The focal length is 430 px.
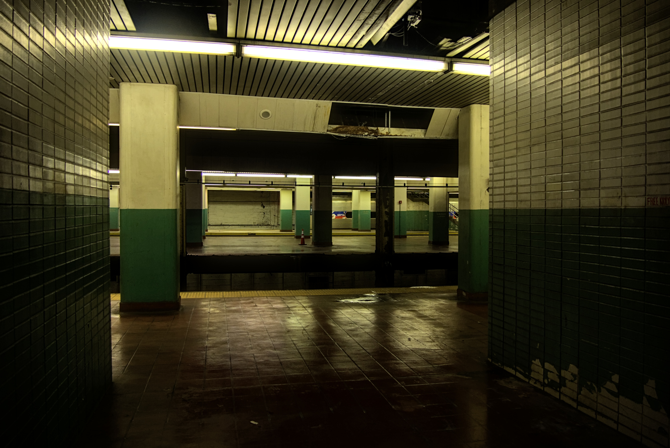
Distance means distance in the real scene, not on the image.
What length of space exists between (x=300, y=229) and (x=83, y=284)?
20167mm

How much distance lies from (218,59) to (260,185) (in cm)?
619

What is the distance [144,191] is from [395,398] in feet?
15.8

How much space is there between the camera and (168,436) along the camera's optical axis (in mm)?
2730

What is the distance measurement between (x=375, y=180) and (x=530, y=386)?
1698 centimetres

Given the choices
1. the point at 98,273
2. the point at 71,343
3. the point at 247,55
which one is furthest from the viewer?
the point at 247,55

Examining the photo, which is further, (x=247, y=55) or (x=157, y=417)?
(x=247, y=55)

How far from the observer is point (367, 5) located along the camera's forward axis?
4.49m

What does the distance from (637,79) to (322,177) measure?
1606 cm

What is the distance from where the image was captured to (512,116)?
3934 millimetres

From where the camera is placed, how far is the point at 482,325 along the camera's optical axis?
18.8 ft

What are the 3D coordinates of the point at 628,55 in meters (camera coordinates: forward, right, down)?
(2.81, 1.94, -1.11)

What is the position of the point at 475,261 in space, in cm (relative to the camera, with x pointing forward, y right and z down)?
(741, 245, 65)

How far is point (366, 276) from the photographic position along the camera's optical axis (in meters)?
17.7

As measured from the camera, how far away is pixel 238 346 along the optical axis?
15.2 ft

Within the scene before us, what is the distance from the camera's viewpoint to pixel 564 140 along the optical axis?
131 inches

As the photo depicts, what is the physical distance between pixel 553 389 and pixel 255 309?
170 inches

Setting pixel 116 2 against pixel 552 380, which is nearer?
pixel 552 380

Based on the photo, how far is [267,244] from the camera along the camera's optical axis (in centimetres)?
1841

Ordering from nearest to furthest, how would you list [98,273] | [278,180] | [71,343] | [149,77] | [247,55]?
[71,343], [98,273], [247,55], [149,77], [278,180]

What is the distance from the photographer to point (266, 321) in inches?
228

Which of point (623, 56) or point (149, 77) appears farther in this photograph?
point (149, 77)

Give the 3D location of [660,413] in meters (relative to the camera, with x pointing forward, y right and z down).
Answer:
(2.55, 1.95, 1.14)
